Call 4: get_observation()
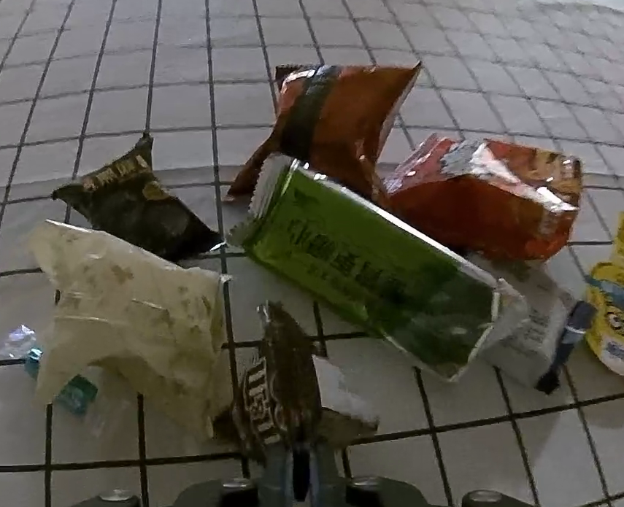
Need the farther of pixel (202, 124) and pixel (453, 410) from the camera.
pixel (202, 124)
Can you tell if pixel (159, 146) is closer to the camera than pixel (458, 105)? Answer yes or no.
yes
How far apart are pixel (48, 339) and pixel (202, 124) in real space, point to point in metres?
about 0.180 m
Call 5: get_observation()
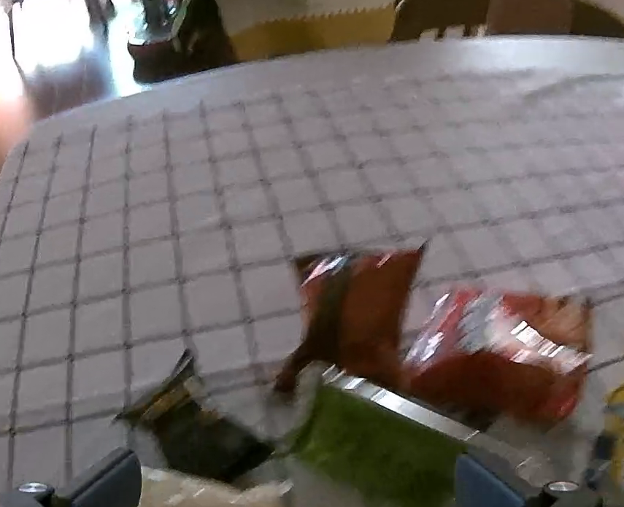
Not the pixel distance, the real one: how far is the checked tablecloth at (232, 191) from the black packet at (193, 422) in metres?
about 0.230 m
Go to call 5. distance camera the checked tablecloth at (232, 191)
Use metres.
about 0.441 m
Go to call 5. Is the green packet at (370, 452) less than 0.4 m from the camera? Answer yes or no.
yes
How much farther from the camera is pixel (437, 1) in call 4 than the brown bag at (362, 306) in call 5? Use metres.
0.200 m
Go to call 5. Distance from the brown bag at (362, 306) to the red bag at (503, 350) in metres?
about 0.076 m
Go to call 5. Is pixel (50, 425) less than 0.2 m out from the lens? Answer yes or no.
no
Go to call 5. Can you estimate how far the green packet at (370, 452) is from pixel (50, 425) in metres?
about 0.187 m
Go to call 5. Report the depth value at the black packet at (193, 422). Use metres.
about 0.253 m
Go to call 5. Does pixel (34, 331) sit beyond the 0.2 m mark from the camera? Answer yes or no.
yes
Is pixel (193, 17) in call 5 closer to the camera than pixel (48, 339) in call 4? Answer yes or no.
no
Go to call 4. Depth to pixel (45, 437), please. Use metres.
about 0.189 m
